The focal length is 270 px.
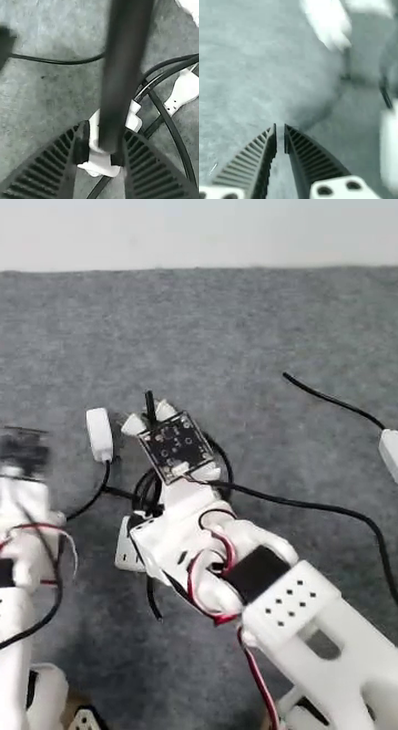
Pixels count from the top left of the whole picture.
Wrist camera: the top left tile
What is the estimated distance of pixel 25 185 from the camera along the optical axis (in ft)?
0.298

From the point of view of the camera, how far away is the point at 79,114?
0.708 feet

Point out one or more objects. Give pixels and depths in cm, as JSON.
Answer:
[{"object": "white plug", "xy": [99, 167], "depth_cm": 13.4}]

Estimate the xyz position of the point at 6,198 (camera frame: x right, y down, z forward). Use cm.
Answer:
(-2.8, 2.9, 8.6)

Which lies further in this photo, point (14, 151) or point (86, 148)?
point (14, 151)

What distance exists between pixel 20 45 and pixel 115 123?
162 mm

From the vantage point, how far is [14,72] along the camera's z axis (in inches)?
9.28

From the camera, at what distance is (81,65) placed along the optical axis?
0.225 meters

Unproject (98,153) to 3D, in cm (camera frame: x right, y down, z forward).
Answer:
(0.0, 2.5, 12.8)

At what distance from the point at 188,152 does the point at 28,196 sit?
0.137m

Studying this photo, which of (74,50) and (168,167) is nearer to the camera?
(168,167)

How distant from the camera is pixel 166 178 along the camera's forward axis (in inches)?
3.69

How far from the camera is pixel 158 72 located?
8.27 inches

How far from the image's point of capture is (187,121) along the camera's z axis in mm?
199

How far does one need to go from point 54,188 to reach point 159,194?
0.111ft

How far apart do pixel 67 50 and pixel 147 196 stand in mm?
165

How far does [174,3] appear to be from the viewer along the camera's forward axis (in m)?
0.223

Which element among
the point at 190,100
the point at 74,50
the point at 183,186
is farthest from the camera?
the point at 74,50
